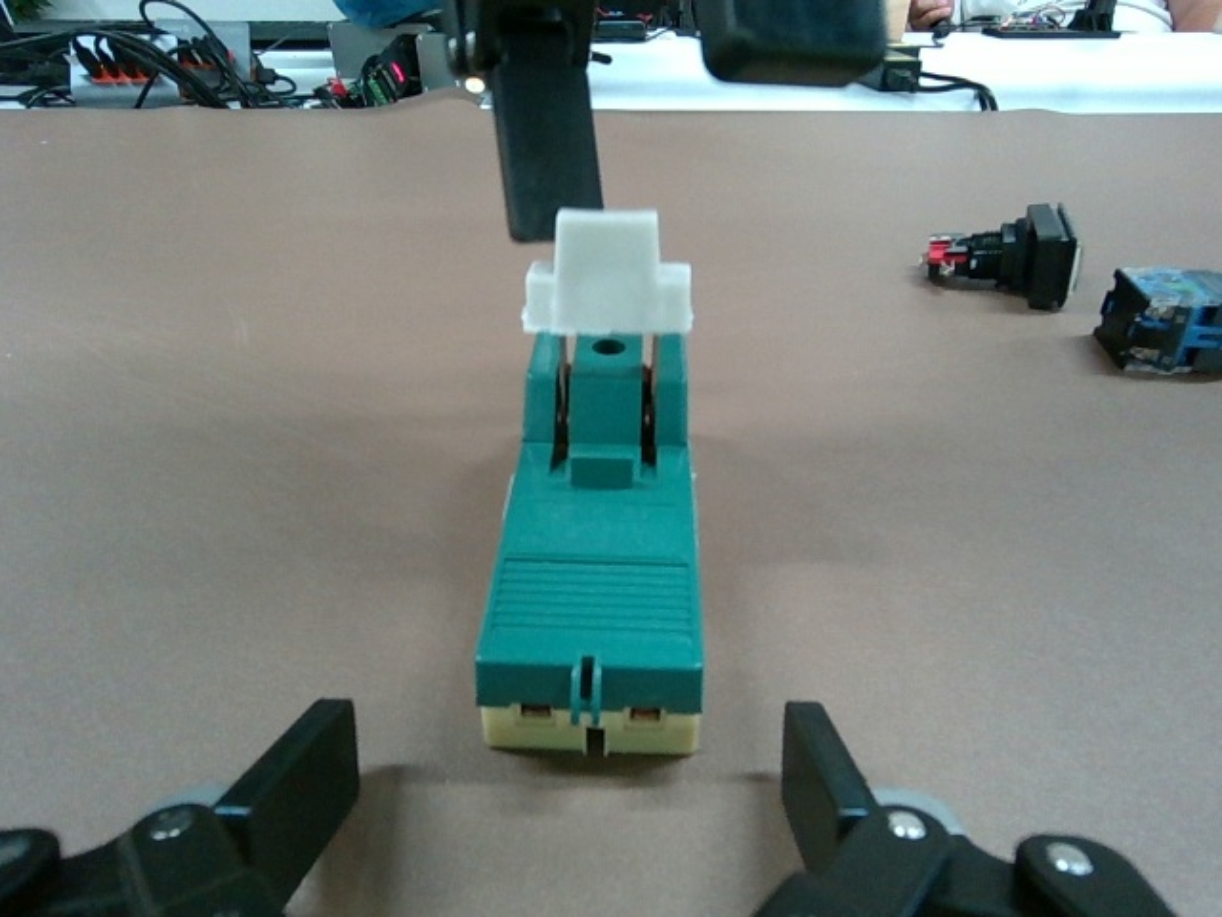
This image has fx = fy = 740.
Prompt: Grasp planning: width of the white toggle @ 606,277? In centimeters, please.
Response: 4.0

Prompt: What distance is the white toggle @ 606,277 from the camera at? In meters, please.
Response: 0.178

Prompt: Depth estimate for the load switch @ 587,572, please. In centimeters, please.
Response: 15.4

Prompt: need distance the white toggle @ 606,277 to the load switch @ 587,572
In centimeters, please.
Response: 7.1

